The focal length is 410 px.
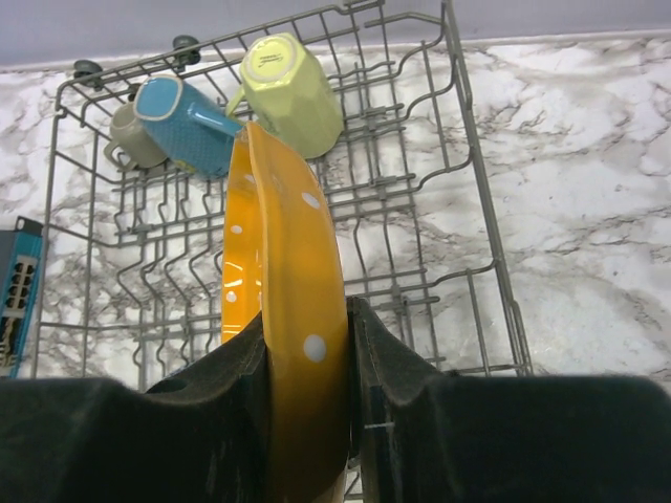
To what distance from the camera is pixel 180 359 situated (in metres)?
0.45

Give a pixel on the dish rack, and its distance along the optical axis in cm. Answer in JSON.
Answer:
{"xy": [399, 184], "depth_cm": 43.9}

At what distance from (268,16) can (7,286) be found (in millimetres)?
438

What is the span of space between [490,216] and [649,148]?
19.6cm

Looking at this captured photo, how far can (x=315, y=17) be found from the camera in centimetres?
45.3

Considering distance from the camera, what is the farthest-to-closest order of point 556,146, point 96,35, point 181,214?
point 96,35 > point 181,214 > point 556,146

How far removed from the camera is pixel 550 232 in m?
0.40

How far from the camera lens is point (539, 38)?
1.464 feet

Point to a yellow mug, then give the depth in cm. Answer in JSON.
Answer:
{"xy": [288, 92], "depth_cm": 36.1}

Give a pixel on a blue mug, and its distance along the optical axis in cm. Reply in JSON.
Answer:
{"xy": [185, 111], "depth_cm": 38.9}

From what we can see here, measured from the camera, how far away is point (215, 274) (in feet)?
1.51

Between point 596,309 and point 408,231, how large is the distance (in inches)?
7.40

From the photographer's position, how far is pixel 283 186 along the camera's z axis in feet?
0.41

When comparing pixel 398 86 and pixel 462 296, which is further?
pixel 398 86

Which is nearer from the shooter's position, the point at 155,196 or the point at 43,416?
the point at 43,416

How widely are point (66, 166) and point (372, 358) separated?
0.61m

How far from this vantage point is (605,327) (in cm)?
36.8

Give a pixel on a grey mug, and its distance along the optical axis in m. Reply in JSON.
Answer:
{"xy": [128, 138], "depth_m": 0.456}

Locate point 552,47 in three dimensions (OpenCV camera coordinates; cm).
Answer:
(23.1, -22.5, 44.1)

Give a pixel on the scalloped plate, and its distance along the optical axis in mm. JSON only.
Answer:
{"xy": [279, 210], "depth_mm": 117}

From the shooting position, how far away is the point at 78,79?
1.477 feet

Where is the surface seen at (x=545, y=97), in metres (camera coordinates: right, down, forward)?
(0.218, -0.165, 0.429)
